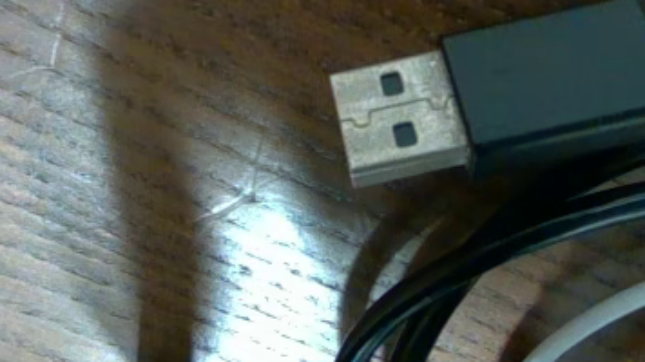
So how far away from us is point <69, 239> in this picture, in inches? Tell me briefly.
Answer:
Seen from the camera, point <69, 239> lies at a depth of 3.2 inches.
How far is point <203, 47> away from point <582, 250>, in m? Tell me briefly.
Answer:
distance from point <203, 47> to point <582, 250> is roughly 0.057 meters
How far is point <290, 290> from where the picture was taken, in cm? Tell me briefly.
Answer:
Looking through the camera, point <290, 290> is about 8.4 centimeters away.
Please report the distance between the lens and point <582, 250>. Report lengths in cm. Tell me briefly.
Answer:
Seen from the camera, point <582, 250> lies at a depth of 8.0 centimeters.
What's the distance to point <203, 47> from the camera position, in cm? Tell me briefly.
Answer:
From the viewpoint of this photo, point <203, 47> is 6.9 centimeters away.
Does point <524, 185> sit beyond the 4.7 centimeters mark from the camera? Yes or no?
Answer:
Yes.
